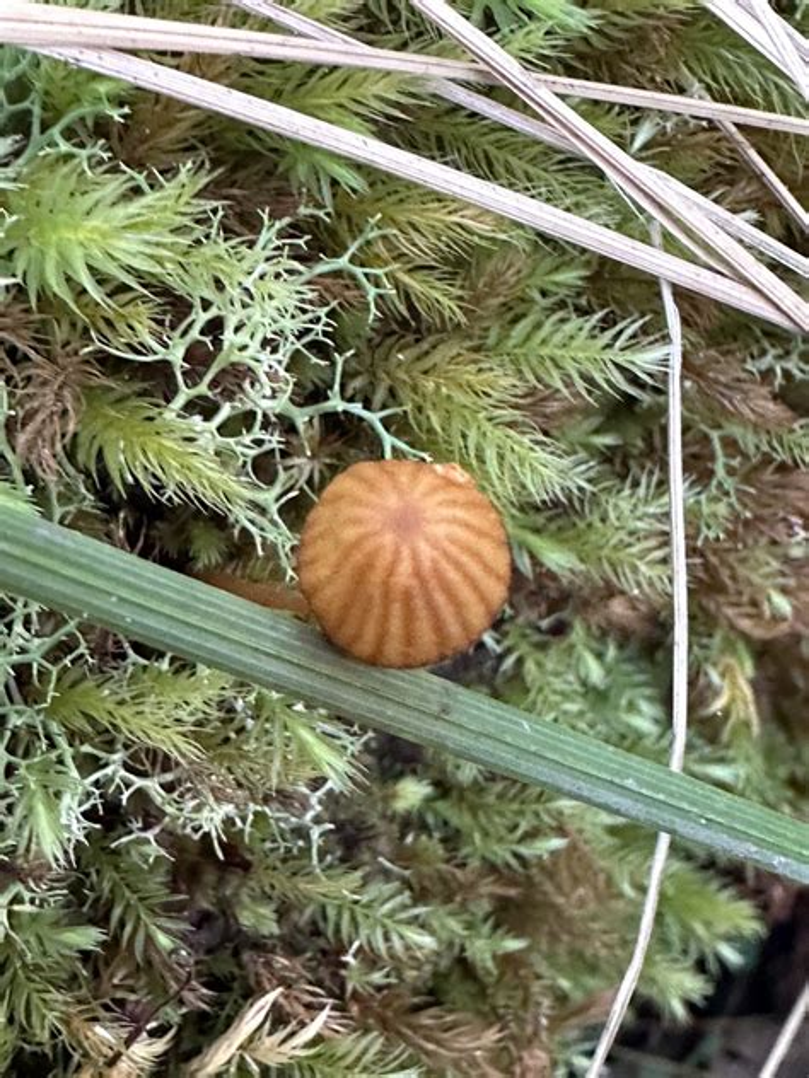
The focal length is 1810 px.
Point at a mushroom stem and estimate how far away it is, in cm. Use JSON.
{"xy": [260, 592], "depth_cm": 10.5}
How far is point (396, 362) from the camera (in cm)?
11.2
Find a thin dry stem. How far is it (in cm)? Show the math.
Location: (676, 678)
Endpoints: (594, 1073), (656, 227)
Apparent span = sqrt((656 - 594)^2 + (1073 - 227)^2) = 848 px
Actual span: about 5.5 cm
Distance from the camera = focal length * actual span / apparent span = 1810 * 5.5 / 848 = 11.7 cm
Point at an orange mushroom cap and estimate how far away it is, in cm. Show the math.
Location: (403, 562)
Endpoints: (304, 527), (504, 597)
Apparent span = sqrt((504 - 304)^2 + (597 - 527)^2) = 212 px
Actual span: about 1.1 cm
Distance from the camera = focal length * actual span / apparent span = 1810 * 1.1 / 212 = 9.4 cm
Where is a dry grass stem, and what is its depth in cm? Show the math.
Location: (422, 173)
Endpoints: (38, 50), (796, 326)
Apparent span = sqrt((796 - 38)^2 + (326 - 50)^2) = 807 px
Actual span: about 4.8 cm
Distance from the camera = focal length * actual span / apparent span = 1810 * 4.8 / 807 = 10.8 cm
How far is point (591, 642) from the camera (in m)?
0.12
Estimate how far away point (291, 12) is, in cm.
10.2
